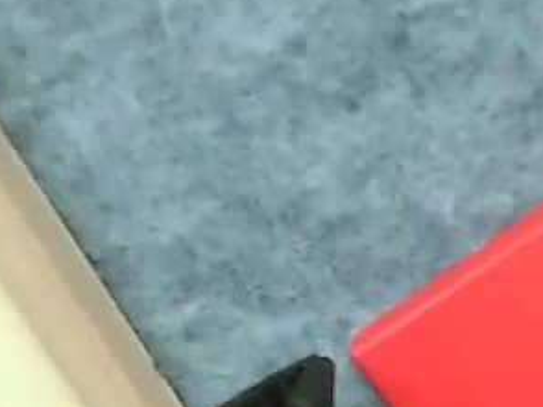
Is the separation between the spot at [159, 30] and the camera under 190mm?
yes
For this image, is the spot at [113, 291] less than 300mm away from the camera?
yes
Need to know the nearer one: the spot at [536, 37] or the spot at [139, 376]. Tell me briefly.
Going with the spot at [536, 37].
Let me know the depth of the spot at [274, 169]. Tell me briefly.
Somewhere near 127mm.
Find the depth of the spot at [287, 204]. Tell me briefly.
Somewhere near 128mm.
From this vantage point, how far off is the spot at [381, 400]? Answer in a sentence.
It's 133mm away.
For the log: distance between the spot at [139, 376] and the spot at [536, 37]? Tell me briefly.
~80mm
